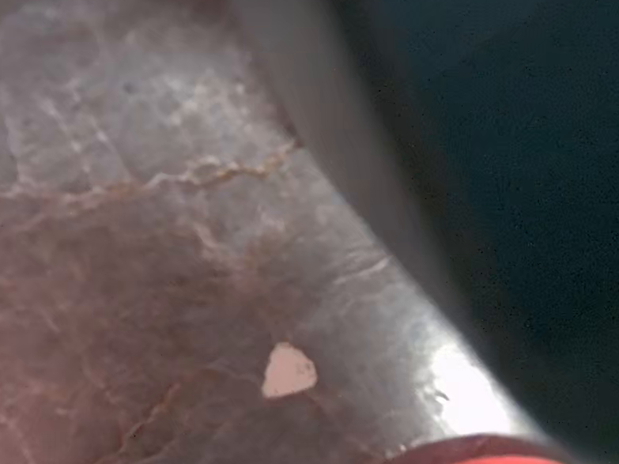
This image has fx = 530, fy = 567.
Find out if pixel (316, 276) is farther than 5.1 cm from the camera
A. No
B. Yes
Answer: B
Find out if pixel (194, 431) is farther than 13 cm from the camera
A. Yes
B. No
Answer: B
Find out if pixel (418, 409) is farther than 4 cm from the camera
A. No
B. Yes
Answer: B
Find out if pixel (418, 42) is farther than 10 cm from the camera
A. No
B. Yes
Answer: A
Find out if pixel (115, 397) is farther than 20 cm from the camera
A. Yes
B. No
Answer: B
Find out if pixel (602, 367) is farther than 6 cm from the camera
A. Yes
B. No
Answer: A
